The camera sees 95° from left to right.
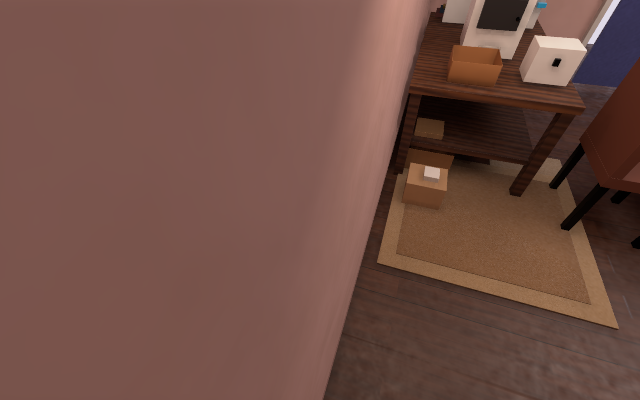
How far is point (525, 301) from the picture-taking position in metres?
1.602

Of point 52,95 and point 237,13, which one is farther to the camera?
point 237,13

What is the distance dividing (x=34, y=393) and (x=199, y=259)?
0.084 m

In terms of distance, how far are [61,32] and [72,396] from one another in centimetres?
12.9

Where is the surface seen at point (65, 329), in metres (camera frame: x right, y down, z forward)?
(-0.091, 0.046, 0.105)

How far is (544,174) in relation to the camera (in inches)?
91.09

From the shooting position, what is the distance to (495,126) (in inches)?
88.86

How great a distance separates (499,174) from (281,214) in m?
2.502

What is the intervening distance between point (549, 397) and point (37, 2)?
75.26 inches

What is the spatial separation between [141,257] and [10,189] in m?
0.058

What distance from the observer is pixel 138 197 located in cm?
12.2

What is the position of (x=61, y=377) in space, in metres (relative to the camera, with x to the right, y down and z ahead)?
(-0.095, 0.065, 0.107)

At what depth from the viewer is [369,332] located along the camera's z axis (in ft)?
5.008

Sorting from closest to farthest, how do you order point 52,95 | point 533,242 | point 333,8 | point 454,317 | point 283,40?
1. point 52,95
2. point 283,40
3. point 333,8
4. point 454,317
5. point 533,242

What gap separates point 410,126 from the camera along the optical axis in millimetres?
2032

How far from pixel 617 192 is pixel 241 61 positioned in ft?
9.496

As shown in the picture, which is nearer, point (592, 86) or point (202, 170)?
point (202, 170)

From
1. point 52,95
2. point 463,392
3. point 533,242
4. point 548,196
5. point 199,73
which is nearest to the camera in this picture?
point 52,95

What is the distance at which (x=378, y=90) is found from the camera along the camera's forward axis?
77.0cm

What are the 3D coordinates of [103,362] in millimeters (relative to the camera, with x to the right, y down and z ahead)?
(-92, 69, 124)

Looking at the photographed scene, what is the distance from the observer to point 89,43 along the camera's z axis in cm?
9.1

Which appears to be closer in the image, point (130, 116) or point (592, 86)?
point (130, 116)

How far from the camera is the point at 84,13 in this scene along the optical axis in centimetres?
8.8
